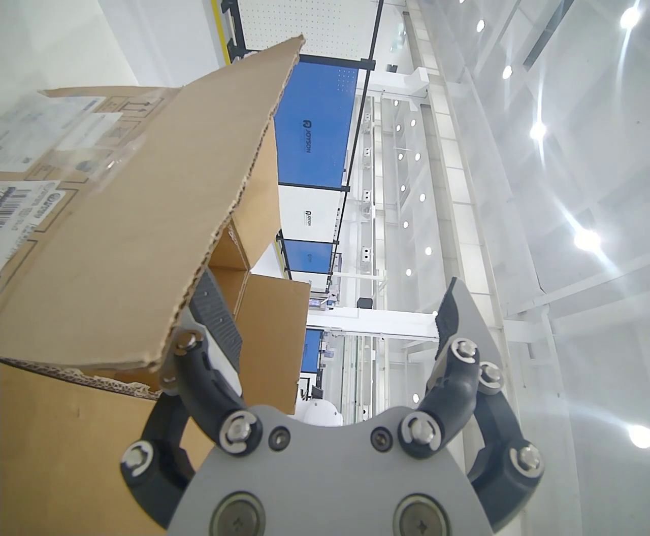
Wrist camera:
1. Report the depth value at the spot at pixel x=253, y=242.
0.43 m
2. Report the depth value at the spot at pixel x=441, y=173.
5.86 m
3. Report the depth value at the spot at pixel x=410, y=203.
6.90 m
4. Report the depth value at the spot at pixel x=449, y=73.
5.80 m
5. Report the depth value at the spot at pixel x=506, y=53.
4.35 m
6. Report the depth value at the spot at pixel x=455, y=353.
0.08 m
